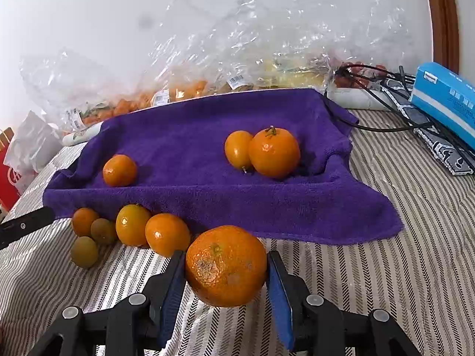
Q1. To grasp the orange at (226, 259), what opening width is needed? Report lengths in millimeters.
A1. 39 millimeters

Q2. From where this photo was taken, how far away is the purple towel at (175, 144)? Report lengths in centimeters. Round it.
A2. 29 centimeters

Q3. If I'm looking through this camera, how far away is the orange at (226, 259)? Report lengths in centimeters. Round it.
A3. 10 centimeters

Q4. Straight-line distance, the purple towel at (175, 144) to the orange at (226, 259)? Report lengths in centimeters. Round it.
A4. 23 centimeters

